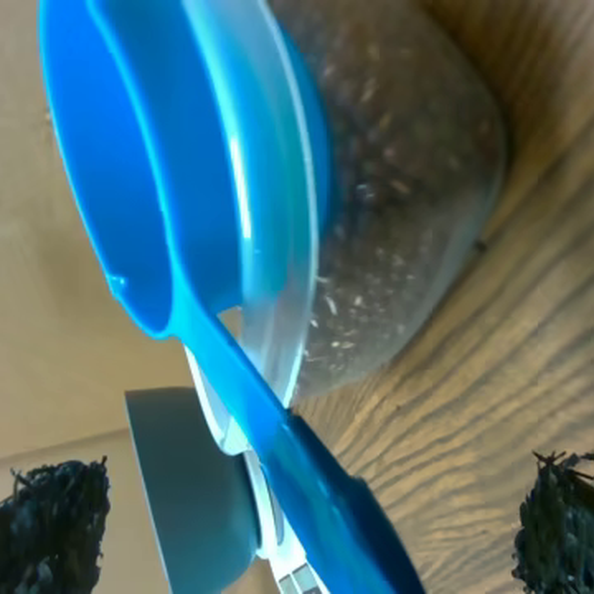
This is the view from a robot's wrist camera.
<question>How far from the tips of my gripper is the blue scoop at <179, 146>?
1. 4.8 centimetres 2. 7.4 centimetres</question>
<answer>2</answer>
